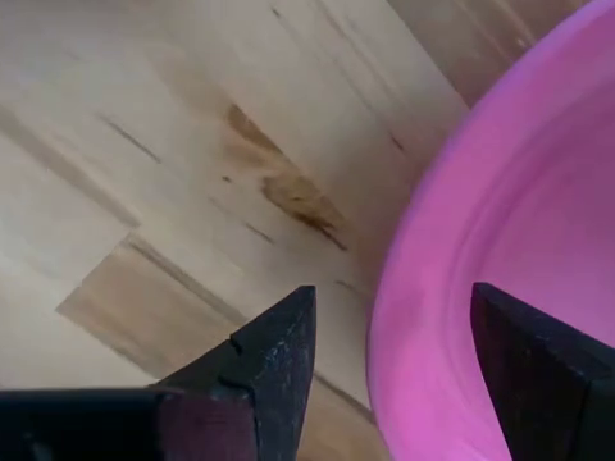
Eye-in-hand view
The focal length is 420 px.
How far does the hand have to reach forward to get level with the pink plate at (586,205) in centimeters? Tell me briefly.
1.8 cm in the pointing direction.
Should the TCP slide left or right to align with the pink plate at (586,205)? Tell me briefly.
Right.
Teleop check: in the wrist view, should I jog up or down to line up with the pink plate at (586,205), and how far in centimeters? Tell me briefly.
2.1 cm up.
